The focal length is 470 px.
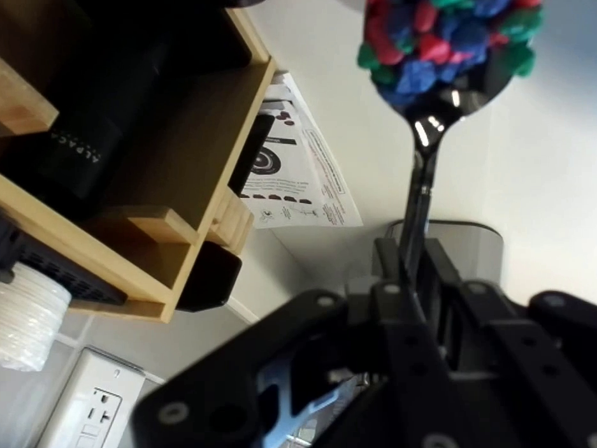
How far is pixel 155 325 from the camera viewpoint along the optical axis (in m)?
0.426

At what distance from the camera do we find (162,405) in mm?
87

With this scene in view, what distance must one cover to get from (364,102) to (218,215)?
14.3cm

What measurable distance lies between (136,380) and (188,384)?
347 millimetres

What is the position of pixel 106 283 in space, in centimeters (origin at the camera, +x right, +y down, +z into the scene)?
(-9.7, 3.0, 24.1)

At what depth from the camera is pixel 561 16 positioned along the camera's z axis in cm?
24.8

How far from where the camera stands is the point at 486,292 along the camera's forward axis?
0.408ft

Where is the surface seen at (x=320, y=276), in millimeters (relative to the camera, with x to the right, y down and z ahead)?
(32, 75, 658)

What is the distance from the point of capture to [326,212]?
48.4cm

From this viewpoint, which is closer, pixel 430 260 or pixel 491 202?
pixel 430 260

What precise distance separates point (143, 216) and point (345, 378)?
0.537ft

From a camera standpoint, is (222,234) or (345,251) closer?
(222,234)

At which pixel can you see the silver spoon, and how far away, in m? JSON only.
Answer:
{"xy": [420, 176], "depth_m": 0.147}

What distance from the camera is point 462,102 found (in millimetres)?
134

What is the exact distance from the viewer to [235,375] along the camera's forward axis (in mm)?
95

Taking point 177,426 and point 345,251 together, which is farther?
point 345,251

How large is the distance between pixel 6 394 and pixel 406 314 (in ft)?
1.028

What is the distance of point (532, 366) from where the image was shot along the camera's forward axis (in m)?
0.088
